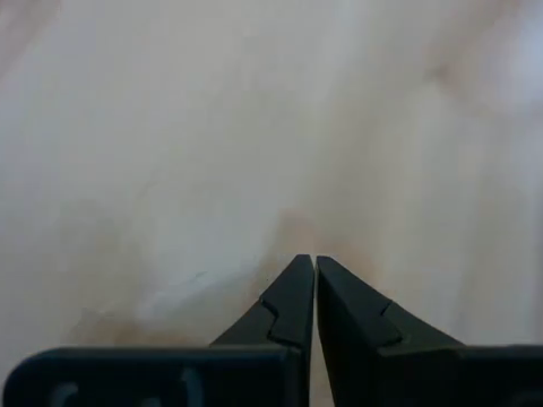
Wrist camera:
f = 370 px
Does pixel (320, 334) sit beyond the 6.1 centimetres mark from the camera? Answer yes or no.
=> Yes
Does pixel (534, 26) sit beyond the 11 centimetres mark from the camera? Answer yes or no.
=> Yes
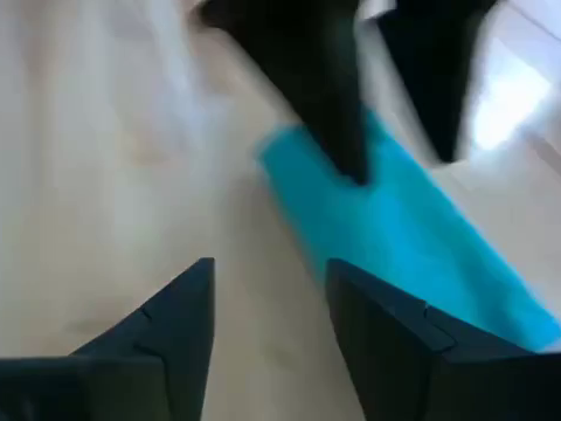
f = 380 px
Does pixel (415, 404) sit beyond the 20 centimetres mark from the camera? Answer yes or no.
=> No
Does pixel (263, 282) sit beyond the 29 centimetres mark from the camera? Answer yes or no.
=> No
